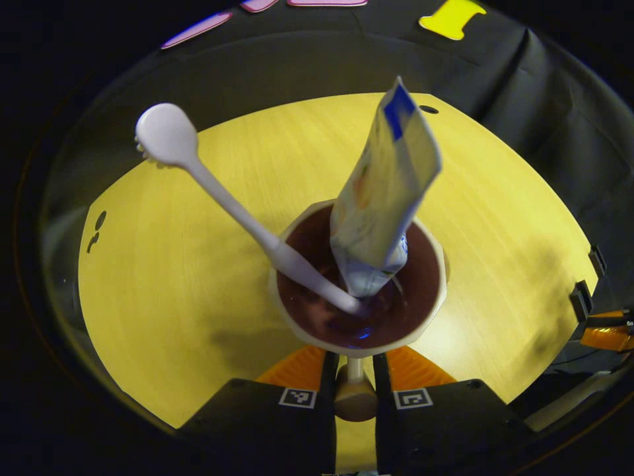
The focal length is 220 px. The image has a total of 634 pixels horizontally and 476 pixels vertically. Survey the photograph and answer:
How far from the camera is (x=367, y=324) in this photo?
4.31 inches

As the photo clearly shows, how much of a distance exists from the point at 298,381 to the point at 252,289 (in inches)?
5.81

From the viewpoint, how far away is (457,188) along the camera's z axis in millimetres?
255

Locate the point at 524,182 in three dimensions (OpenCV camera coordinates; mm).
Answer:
(401, -135, 254)

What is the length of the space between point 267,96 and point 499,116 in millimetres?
706

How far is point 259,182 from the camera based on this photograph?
28.1 cm

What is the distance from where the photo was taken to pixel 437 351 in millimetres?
162

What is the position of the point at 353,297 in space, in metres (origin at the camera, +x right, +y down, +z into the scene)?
(0.019, 0.037, 0.109)

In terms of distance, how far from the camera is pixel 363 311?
110mm

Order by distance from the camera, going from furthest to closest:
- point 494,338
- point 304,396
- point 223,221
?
point 223,221 → point 494,338 → point 304,396

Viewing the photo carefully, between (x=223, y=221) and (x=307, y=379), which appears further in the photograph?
(x=223, y=221)

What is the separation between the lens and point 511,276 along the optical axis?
7.24 inches

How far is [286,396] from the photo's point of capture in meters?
0.06

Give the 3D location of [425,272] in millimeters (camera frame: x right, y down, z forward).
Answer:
(52, 19, 92)

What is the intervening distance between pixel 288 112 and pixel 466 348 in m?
0.54

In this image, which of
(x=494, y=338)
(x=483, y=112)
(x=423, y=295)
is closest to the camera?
(x=423, y=295)

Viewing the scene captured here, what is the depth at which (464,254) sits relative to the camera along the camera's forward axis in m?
0.21

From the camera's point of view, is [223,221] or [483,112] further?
[483,112]

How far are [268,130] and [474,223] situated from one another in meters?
0.39

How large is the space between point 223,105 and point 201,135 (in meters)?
0.09

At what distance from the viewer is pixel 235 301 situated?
8.19 inches

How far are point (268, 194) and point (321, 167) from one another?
0.282ft

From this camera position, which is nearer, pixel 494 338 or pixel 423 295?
pixel 423 295
